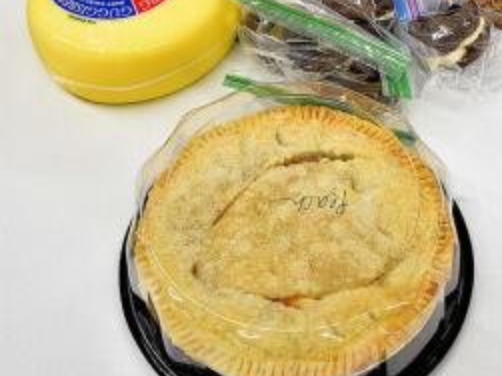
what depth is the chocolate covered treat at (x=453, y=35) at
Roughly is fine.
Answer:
About 47 inches from the camera.
